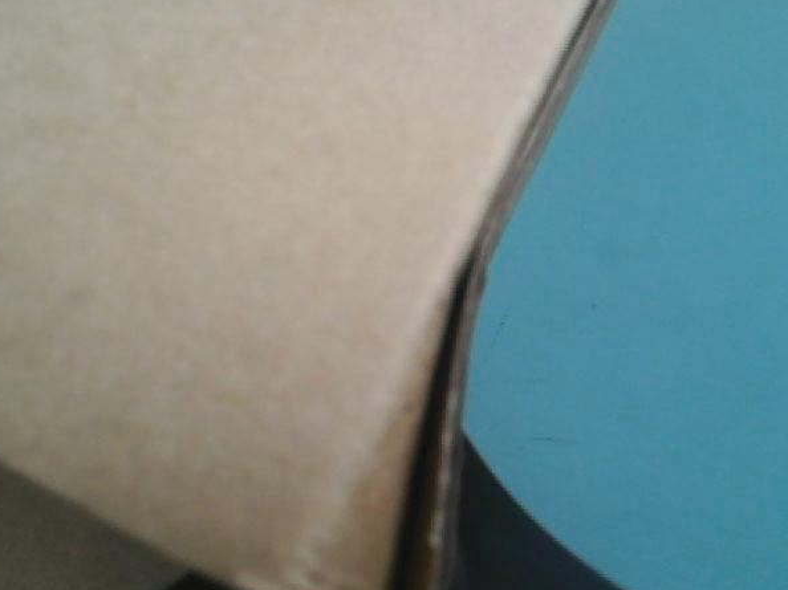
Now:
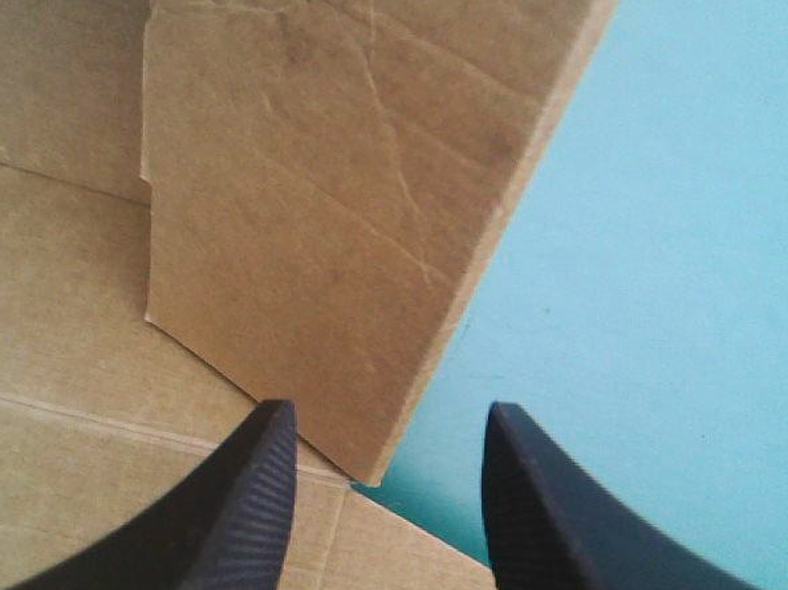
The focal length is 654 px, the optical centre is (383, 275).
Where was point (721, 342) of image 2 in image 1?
out of view
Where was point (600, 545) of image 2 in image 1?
on the gripper
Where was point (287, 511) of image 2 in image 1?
on the gripper
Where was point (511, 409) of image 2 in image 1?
on the gripper
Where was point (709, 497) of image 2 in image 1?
out of view
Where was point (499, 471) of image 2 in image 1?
on the gripper
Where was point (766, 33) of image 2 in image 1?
out of view
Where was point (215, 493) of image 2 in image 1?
on the gripper
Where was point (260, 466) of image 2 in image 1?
on the gripper
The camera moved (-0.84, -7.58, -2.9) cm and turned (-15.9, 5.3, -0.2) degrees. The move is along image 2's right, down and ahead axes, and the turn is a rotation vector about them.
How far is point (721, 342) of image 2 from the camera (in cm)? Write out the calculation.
Match in image 1: out of view, so can't triangulate
Depth ≈ 29.5 cm
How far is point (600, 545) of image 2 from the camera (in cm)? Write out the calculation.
Match in image 1: it moves with the camera, so can't triangulate
Depth ≈ 7.5 cm
